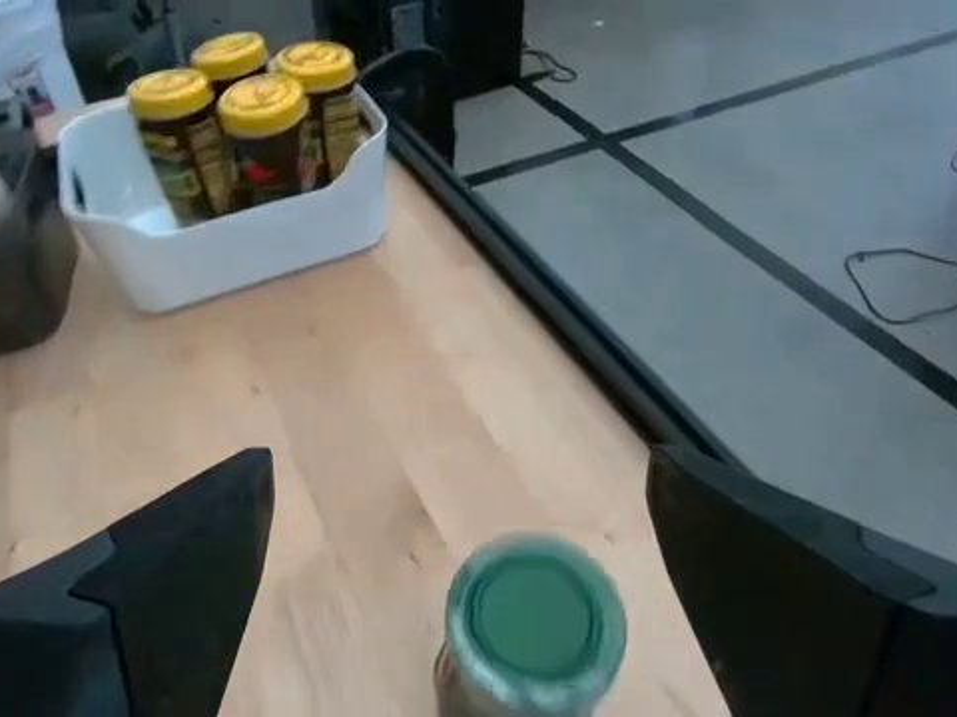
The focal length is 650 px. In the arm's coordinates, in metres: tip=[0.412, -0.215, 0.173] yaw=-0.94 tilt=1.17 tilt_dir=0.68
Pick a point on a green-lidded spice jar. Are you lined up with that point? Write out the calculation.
Green-lidded spice jar: pixel (537, 618)
Where the gripper would land if it went straight down: (472, 641)
Error right in the picture ≈ 0.016 m
Error up in the picture ≈ 0.005 m
Picture right, in the arm's axes = (cos(yaw), sin(yaw)) = (cos(-0.94), sin(-0.94)) = (0.590, -0.808)
Picture up, in the arm's axes = (-sin(yaw), cos(yaw)) = (0.808, 0.590)
Move = error right · picture right + error up · picture up = 0.016 · (0.590, -0.808) + 0.005 · (0.808, 0.590) = (0.013, -0.010) m
Goal = tip + move = (0.412, -0.215) + (0.013, -0.010) = (0.425, -0.225) m
Distance to move = √(0.013² + (-0.010)²) = 0.016 m
Lined up (within 0.02 m)? 0.016 < 0.02, so yes
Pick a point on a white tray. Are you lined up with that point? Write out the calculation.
White tray: pixel (178, 265)
Where the gripper would land if it went straight down: (472, 641)
Error right in the picture ≈ -0.159 m
Error up in the picture ≈ 0.254 m
Picture right, in the arm's axes = (cos(yaw), sin(yaw)) = (cos(-0.94), sin(-0.94)) = (0.590, -0.808)
Picture up, in the arm's axes = (-sin(yaw), cos(yaw)) = (0.808, 0.590)
Move = error right · picture right + error up · picture up = -0.159 · (0.590, -0.808) + 0.254 · (0.808, 0.590) = (0.111, 0.278) m
Goal = tip + move = (0.412, -0.215) + (0.111, 0.278) = (0.523, 0.063) m
Distance to move = √(0.111² + 0.278²) = 0.299 m
Lined up (within 0.02 m)? 0.299 ≥ 0.02, so no
